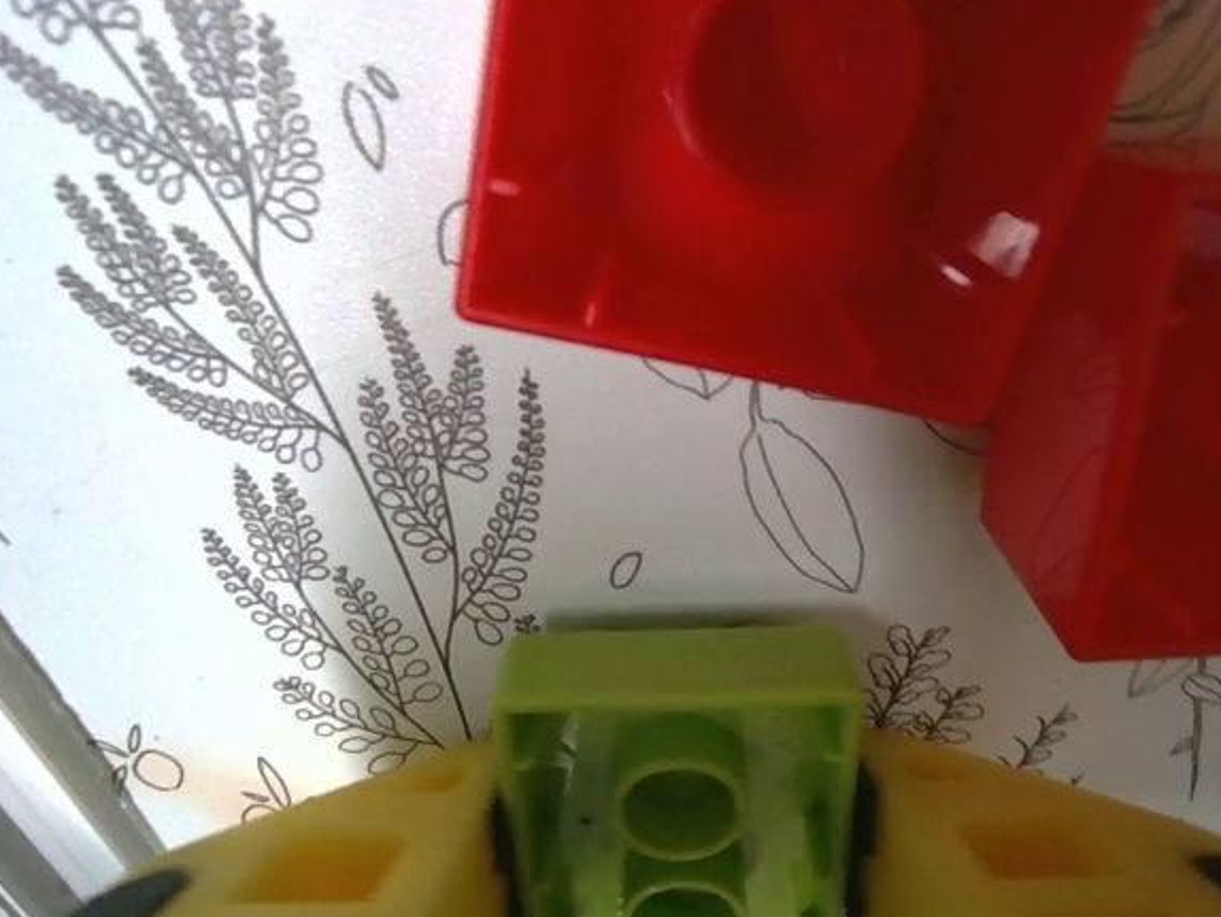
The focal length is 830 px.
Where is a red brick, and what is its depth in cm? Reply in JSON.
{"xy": [807, 160], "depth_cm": 4.5}
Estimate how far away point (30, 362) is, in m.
0.071
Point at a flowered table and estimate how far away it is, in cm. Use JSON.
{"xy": [241, 371], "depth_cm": 7.1}
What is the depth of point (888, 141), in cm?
4.4
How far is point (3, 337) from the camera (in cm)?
7.0
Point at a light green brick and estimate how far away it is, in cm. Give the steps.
Location: (675, 722)
Edges: (500, 793), (856, 793)
Apparent span = 856 - 500 = 356 px
True span ~ 3.3 cm
Distance = focal length * true span / apparent span = 830 * 3.3 / 356 = 7.7 cm
